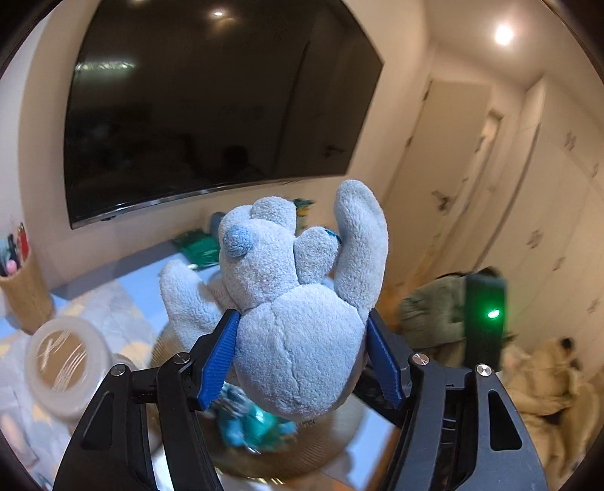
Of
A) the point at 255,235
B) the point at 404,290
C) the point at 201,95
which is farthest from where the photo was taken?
the point at 404,290

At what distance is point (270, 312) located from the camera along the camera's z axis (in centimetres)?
10.6

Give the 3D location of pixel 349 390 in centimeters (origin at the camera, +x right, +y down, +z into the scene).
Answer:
(2.6, 7.1, 10.2)

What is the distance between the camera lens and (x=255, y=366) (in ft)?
0.324

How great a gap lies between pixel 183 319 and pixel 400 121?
1958 mm

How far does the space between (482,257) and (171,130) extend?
89.82 inches

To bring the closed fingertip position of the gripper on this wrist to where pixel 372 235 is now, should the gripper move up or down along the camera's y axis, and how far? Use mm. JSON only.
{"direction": "up", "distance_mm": 43}

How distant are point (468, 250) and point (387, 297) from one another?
94.3 cm

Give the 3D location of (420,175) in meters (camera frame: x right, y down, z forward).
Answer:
(1.076, -0.678, 1.793)

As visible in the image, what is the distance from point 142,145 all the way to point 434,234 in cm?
196.5

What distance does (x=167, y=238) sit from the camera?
47.7cm

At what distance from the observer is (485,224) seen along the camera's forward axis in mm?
1617

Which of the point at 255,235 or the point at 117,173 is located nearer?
the point at 255,235

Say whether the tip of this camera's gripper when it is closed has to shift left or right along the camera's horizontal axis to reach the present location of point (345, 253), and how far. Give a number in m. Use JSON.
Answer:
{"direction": "right", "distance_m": 0.024}

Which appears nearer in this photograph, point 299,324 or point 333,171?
point 299,324

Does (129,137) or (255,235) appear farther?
(129,137)

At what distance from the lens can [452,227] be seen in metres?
1.975

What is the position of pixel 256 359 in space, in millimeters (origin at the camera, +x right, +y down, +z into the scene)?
(-20, 50, 99)

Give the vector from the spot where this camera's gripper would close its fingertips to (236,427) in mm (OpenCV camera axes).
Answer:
(-73, 170, 76)

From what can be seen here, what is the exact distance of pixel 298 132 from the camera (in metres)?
0.516

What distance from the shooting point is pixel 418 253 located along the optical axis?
1838mm

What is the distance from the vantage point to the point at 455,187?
58.44 inches

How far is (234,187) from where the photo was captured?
1.461ft

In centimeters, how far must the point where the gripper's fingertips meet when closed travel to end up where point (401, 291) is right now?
214.4

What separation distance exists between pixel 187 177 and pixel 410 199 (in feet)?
6.632

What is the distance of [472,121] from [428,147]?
1.672 feet

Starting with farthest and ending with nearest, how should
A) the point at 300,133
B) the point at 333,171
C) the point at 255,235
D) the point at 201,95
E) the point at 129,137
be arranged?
the point at 333,171, the point at 300,133, the point at 201,95, the point at 129,137, the point at 255,235
